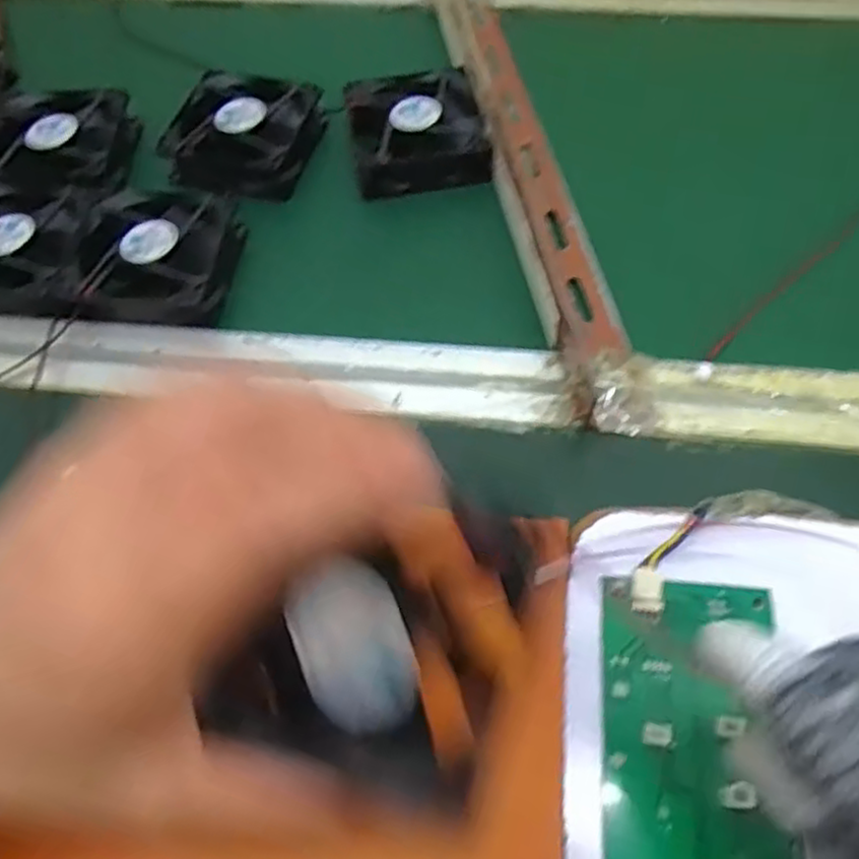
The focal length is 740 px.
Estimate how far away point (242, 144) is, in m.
0.432
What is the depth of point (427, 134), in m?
0.432
